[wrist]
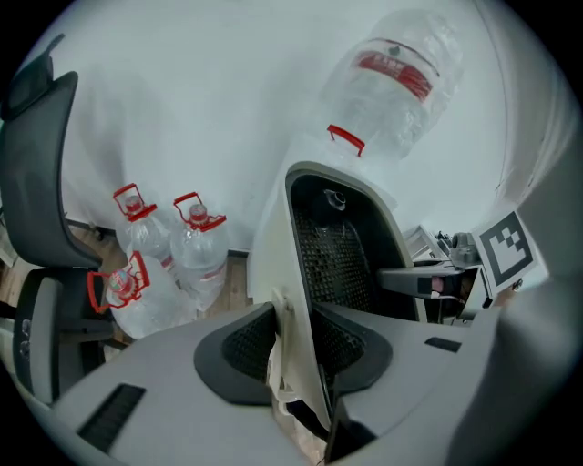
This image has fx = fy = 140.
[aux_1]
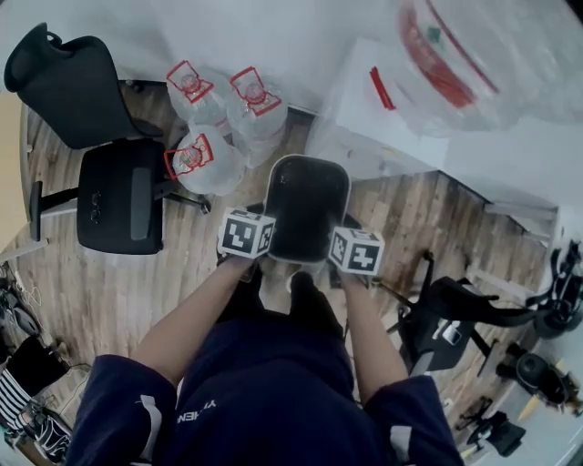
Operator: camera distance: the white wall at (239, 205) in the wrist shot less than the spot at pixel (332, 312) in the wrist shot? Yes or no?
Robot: No.
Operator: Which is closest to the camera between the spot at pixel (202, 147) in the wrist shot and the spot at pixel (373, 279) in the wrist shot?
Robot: The spot at pixel (373, 279) in the wrist shot.
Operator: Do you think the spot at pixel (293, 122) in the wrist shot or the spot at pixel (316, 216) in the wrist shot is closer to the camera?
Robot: The spot at pixel (316, 216) in the wrist shot.
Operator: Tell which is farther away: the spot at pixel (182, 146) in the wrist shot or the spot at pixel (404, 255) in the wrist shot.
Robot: The spot at pixel (182, 146) in the wrist shot.
